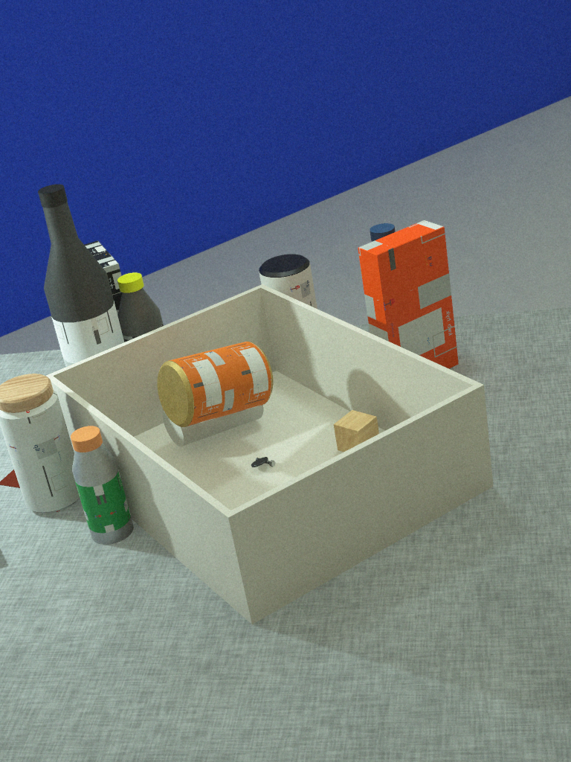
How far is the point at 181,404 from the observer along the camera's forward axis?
4.137 ft

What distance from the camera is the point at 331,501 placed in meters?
1.08

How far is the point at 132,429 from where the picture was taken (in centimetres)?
141.1

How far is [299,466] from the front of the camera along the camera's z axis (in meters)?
1.30

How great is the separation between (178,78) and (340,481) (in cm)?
316.8

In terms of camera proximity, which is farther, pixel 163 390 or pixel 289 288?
pixel 289 288

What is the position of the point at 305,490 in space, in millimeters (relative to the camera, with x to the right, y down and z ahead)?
(18, 98, 1063)

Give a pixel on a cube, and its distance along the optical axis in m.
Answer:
(355, 429), 1.279 m

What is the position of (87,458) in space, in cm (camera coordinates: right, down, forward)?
(-20.0, 7.9, 118.8)

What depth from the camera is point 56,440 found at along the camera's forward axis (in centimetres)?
126.4

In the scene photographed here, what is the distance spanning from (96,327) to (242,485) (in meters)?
0.27

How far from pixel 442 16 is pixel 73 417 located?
3760mm

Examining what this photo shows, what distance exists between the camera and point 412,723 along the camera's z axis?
36.99 inches

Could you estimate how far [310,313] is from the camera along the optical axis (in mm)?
1372

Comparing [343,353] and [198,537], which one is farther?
[343,353]

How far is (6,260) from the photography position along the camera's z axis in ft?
12.56

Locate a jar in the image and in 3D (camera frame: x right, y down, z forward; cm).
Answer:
(38,443), at (-26.3, 6.6, 125.2)

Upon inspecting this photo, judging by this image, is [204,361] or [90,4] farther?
[90,4]

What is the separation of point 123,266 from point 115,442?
2.96m
